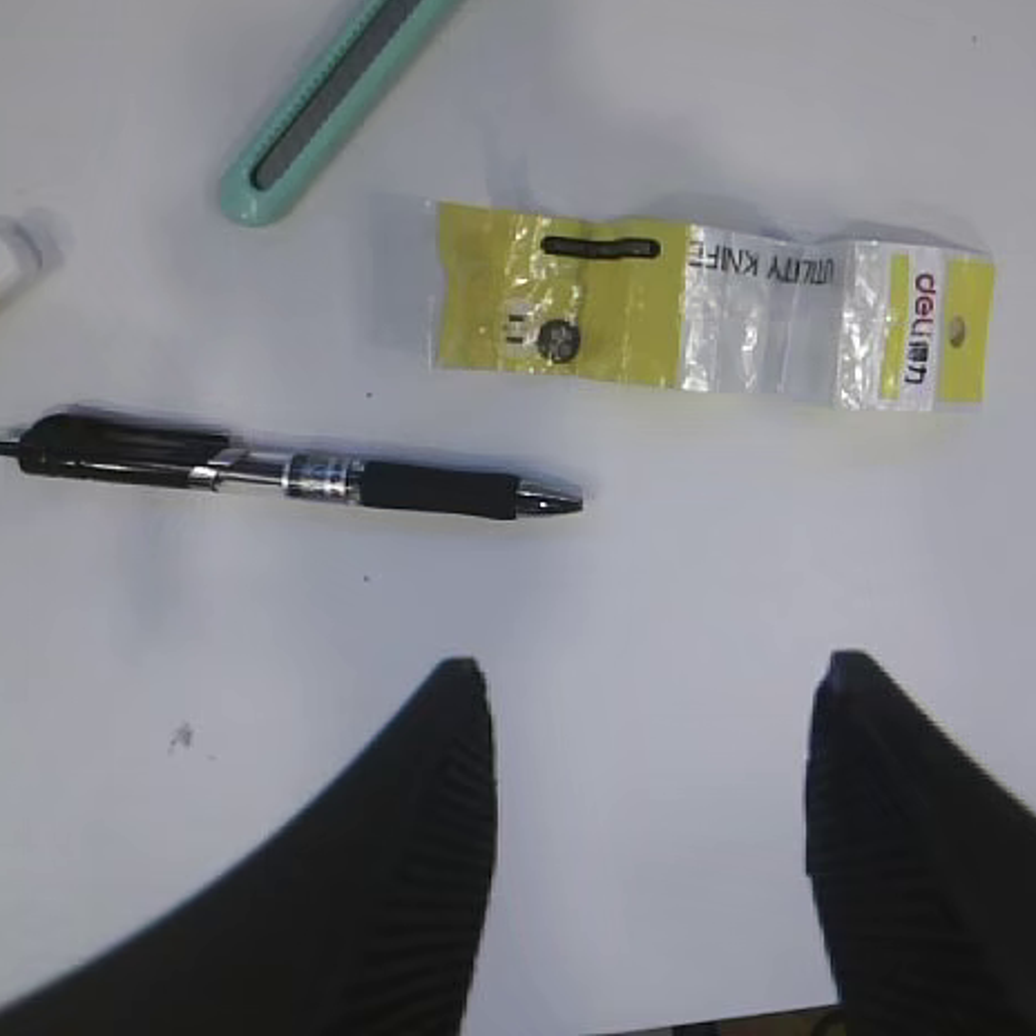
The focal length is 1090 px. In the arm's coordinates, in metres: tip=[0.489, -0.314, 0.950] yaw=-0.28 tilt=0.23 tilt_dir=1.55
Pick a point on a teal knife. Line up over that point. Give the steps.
Teal knife: at (344, 85)
Going straight down, the gripper lands at: (668, 433)
Error right in the image ~ -0.077 m
Error up in the image ~ 0.083 m
Image right, in the arm's axes = (cos(yaw), sin(yaw)) = (cos(-0.28), sin(-0.28)) = (0.961, -0.276)
Image up, in the arm's axes = (-sin(yaw), cos(yaw)) = (0.276, 0.961)
Move = error right * image right + error up * image up = -0.077 * (0.961, -0.276) + 0.083 * (0.276, 0.961) = (-0.051, 0.101) m
Target = tip + move = (0.489, -0.314) + (-0.051, 0.101) = (0.438, -0.213) m
Distance to move = sqrt((-0.051)**2 + 0.101**2) = 0.113 m
Lined up to begin with (within 0.02 m)? 0.113 >= 0.02, so no
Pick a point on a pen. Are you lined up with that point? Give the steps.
Pen: at (92, 445)
Going straight down, the gripper lands at: (668, 433)
Error right in the image ~ -0.140 m
Error up in the image ~ -0.002 m
Image right, in the arm's axes = (cos(yaw), sin(yaw)) = (cos(-0.28), sin(-0.28)) = (0.961, -0.276)
Image up, in the arm's axes = (-sin(yaw), cos(yaw)) = (0.276, 0.961)
Move = error right * image right + error up * image up = -0.140 * (0.961, -0.276) + (-0.002) * (0.276, 0.961) = (-0.135, 0.037) m
Target = tip + move = (0.489, -0.314) + (-0.135, 0.037) = (0.354, -0.277) m
Distance to move = sqrt((-0.135)**2 + 0.037**2) = 0.140 m
Lined up (within 0.02 m)? 0.140 >= 0.02, so no
